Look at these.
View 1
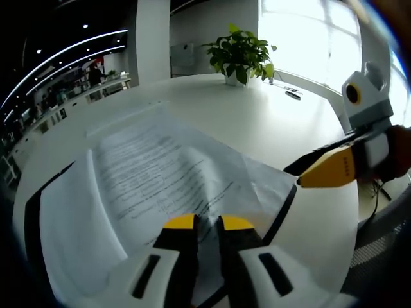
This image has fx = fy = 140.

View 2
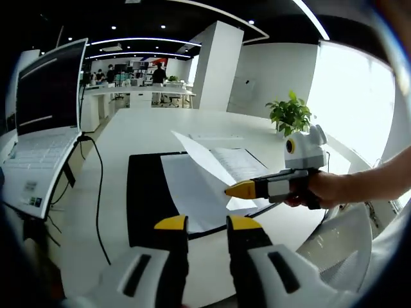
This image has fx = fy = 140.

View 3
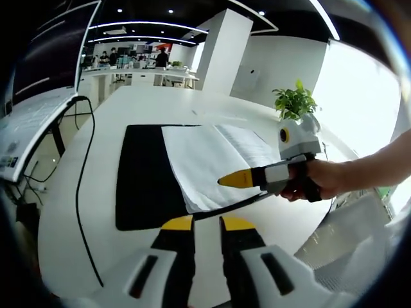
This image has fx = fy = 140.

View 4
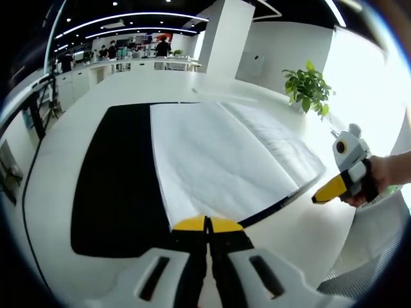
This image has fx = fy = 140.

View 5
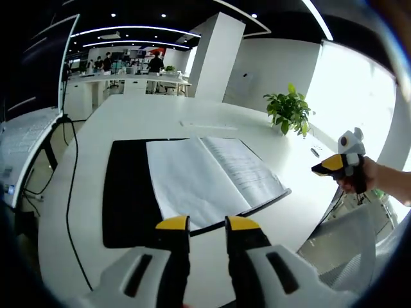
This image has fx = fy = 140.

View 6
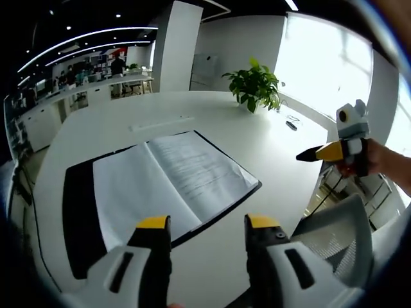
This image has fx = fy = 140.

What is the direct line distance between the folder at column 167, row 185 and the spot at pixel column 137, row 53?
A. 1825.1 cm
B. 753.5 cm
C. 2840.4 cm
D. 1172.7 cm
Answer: B.
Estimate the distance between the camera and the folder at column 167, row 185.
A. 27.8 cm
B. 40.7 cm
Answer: A.
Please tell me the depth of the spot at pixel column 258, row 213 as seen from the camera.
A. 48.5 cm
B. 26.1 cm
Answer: B.
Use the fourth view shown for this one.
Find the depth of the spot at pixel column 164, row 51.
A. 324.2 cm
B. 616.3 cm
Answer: A.
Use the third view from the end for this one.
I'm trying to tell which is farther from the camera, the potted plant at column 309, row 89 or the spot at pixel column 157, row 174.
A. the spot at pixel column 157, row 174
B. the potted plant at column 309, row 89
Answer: B.
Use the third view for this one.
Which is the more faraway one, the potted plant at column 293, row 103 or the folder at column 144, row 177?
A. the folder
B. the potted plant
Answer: B.
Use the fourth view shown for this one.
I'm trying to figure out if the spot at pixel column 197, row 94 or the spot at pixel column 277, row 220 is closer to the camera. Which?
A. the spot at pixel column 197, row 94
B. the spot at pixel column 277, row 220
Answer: B.
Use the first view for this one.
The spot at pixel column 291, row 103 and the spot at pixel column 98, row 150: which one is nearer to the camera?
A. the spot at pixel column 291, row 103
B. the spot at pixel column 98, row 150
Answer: B.
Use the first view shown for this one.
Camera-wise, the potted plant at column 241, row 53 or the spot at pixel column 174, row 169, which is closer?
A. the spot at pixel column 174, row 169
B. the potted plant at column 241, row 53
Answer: A.
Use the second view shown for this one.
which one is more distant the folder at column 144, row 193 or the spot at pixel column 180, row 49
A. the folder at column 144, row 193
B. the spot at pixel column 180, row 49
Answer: B.
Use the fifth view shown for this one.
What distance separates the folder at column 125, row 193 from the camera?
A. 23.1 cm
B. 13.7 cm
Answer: A.
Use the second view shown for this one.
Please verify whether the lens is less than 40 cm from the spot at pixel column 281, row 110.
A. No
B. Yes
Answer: A.
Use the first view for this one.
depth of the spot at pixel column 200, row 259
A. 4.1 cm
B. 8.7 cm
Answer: B.
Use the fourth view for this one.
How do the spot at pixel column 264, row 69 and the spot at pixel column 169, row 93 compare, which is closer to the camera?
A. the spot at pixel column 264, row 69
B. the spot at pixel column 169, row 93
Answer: B.
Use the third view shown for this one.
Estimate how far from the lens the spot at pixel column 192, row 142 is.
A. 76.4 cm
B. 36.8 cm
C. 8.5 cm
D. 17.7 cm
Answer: B.
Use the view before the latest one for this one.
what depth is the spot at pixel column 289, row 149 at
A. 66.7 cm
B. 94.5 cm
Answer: A.
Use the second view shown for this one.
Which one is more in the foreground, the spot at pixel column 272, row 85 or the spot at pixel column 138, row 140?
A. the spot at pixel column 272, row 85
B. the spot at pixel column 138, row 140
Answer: B.
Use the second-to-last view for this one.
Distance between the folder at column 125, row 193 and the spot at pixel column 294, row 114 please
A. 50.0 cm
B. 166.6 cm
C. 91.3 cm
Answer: C.
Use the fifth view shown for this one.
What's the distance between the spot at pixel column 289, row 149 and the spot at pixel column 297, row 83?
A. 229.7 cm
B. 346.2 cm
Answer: A.
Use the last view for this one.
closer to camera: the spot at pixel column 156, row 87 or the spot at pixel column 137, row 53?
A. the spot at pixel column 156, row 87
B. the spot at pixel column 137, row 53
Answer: A.
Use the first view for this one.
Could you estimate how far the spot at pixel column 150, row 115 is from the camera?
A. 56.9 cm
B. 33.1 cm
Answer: B.
